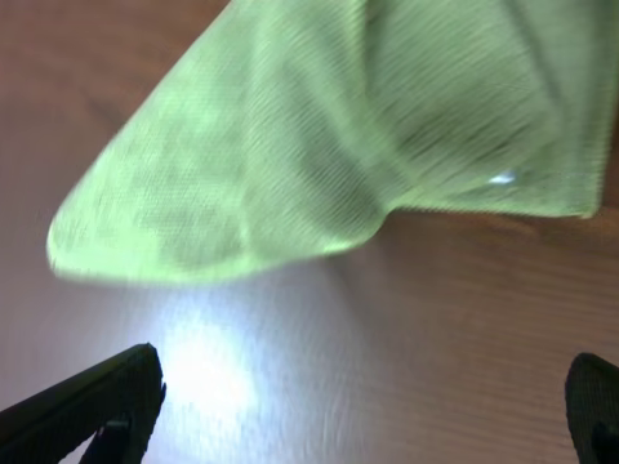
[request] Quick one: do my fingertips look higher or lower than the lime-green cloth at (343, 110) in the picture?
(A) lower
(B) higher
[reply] A
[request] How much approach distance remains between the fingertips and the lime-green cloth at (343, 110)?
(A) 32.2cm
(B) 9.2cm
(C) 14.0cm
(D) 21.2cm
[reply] B
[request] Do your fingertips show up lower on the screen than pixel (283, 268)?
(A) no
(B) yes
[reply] B
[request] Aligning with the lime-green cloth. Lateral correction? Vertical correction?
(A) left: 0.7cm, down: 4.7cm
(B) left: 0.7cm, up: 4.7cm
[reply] B
